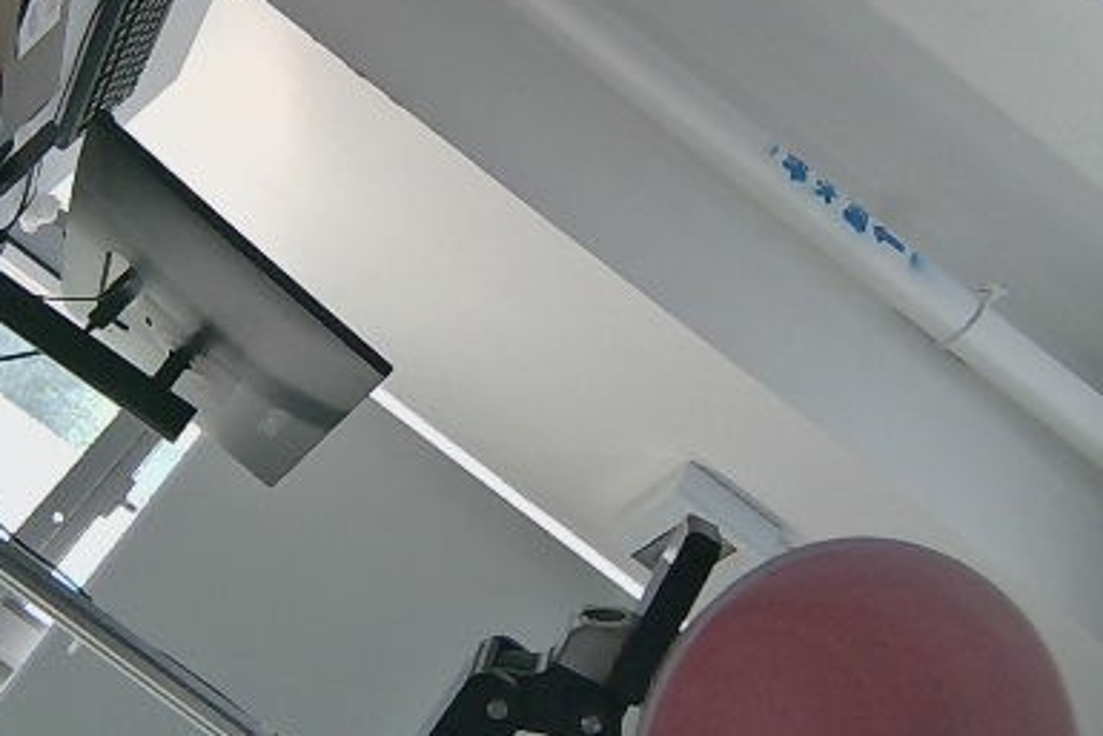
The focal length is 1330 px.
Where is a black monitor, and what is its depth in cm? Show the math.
Pixel: (193, 307)
Edge pixels: (72, 201), (330, 429)
Apparent size = √((330 - 72)² + (429 - 201)²) = 344 px
Physical size ≈ 30.9 cm
Depth = focal length · physical size / apparent size = 1330 · 30.9 / 344 = 119.5 cm
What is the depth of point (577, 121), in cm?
259.0
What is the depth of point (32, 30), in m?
1.026
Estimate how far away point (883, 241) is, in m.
2.591
